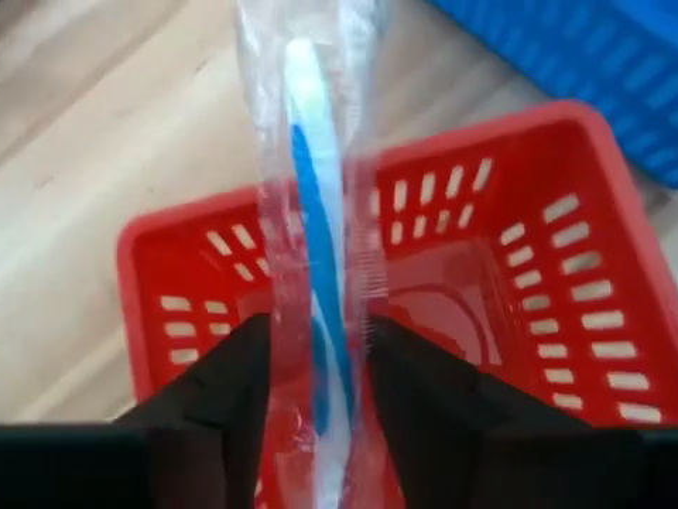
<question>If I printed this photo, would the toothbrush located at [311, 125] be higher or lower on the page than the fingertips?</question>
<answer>higher</answer>
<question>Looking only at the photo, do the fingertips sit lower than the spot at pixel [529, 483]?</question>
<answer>no</answer>
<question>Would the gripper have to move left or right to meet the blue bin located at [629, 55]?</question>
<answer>right</answer>
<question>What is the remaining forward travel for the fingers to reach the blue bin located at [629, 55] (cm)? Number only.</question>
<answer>2.5</answer>
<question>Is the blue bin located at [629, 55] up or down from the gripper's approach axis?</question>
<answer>up</answer>
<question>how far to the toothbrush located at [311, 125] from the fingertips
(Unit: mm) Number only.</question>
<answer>51</answer>
